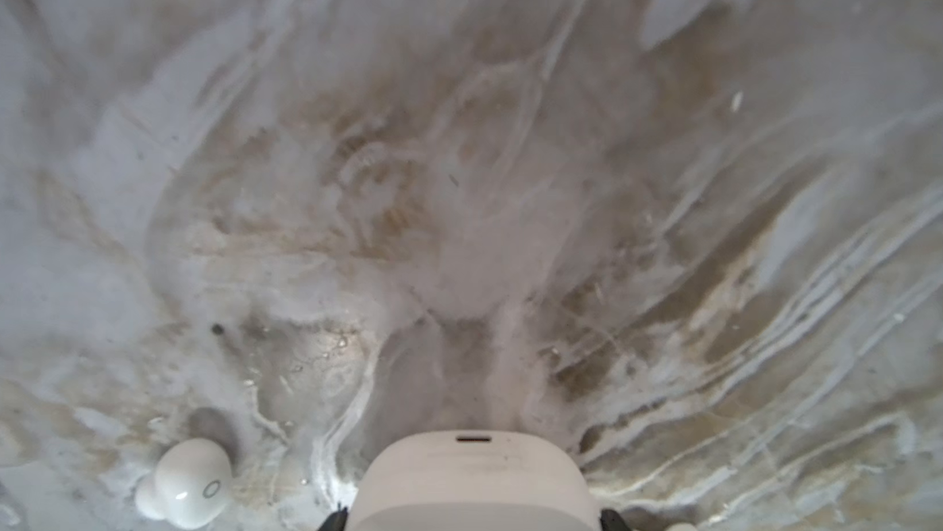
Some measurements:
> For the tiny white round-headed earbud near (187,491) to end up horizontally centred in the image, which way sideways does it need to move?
right
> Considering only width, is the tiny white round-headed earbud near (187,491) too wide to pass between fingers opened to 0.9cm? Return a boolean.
true
